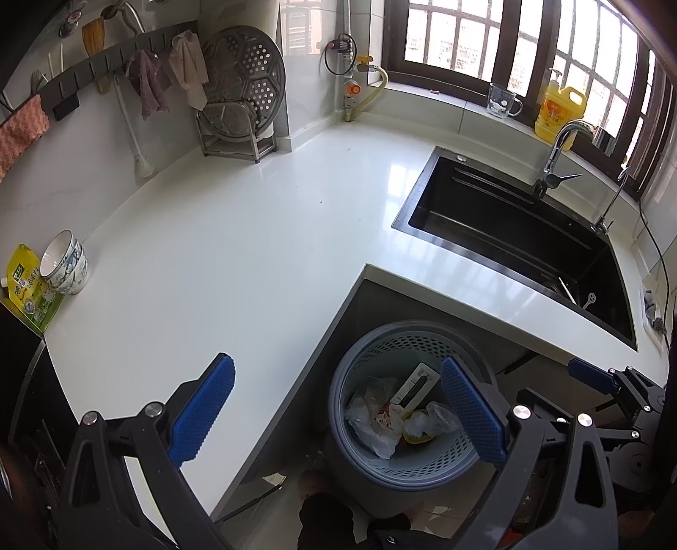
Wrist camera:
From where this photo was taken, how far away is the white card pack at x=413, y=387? 0.48 metres
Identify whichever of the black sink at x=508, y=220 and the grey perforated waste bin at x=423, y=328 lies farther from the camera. the black sink
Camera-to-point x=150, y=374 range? 0.27 metres
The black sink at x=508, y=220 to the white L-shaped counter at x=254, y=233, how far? 0.70 metres
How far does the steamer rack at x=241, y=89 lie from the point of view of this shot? 0.44 metres
